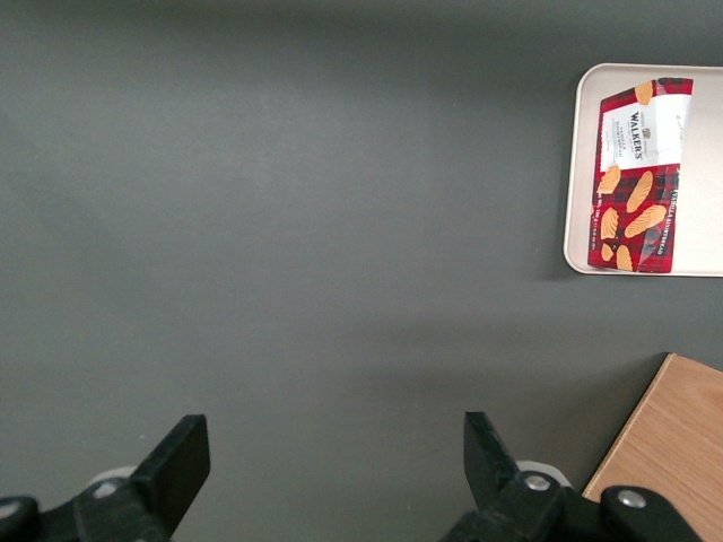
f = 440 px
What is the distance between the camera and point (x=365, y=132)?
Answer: 55.7 cm or so.
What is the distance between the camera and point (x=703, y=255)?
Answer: 58.7 cm or so.
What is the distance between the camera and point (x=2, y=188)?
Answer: 56.1 cm or so.
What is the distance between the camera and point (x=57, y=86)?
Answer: 54.3 cm or so.
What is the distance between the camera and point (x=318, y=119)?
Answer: 55.4 cm or so.
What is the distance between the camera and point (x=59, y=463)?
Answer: 61.9 cm or so.
